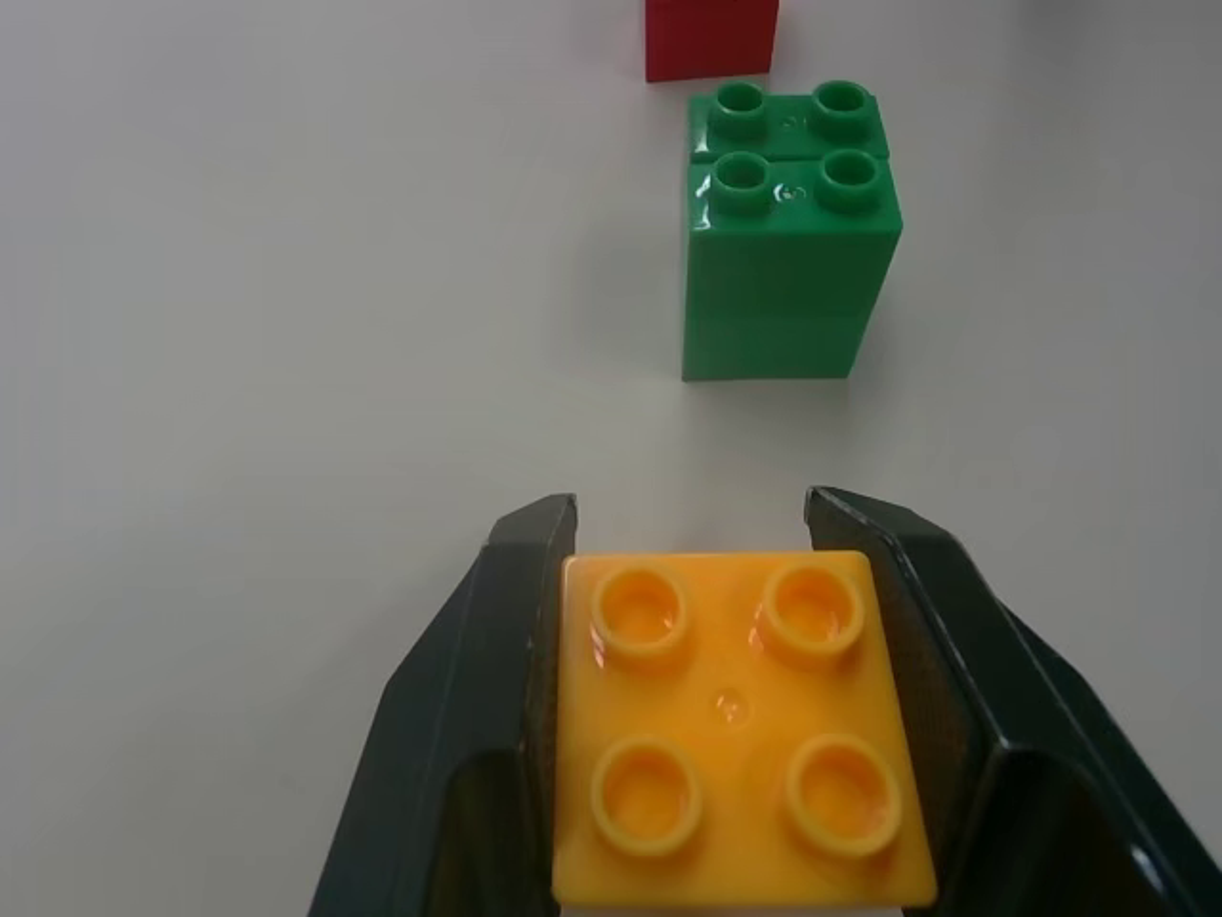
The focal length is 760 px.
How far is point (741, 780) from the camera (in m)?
0.066
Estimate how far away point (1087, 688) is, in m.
0.062
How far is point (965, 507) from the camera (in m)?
0.118
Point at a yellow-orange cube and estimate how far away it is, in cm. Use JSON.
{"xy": [736, 723], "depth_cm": 7.0}
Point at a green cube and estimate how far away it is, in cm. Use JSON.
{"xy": [787, 228], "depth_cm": 10.5}
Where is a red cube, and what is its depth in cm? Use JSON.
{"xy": [713, 37], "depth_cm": 17.2}
